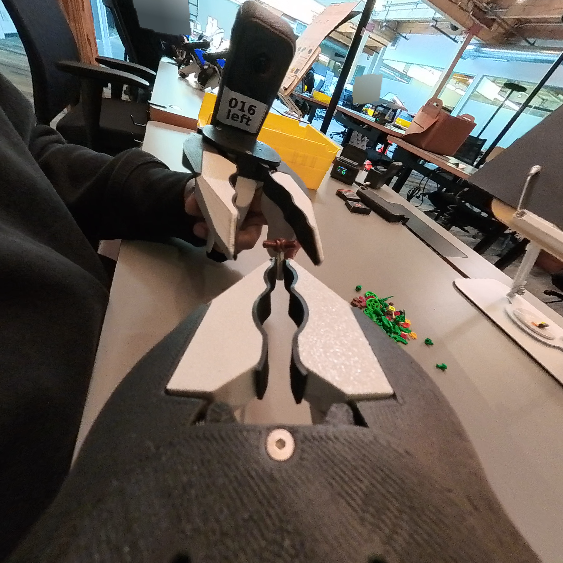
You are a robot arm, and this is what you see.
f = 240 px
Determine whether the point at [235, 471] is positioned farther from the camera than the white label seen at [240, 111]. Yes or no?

no

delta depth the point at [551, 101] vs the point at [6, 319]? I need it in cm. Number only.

482.8

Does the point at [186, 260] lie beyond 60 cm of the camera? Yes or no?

no

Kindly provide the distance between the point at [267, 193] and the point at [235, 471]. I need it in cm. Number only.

18.7

